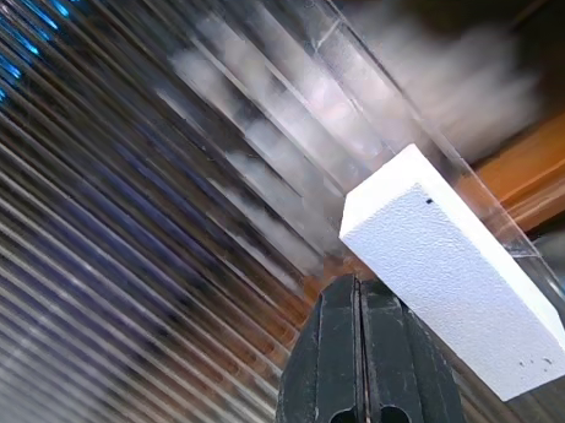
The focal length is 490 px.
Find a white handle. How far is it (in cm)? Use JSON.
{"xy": [460, 272], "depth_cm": 9.8}
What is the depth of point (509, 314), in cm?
10.4
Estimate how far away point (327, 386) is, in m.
0.08
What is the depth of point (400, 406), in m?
0.07
